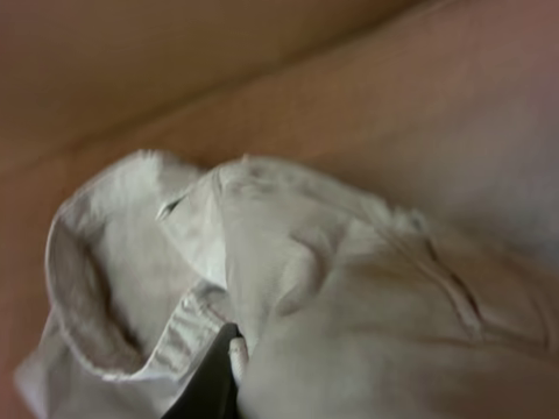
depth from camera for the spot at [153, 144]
approx. 36.7 cm
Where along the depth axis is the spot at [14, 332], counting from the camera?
approx. 44.5 cm
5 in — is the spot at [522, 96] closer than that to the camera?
no
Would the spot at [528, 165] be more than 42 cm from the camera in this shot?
no
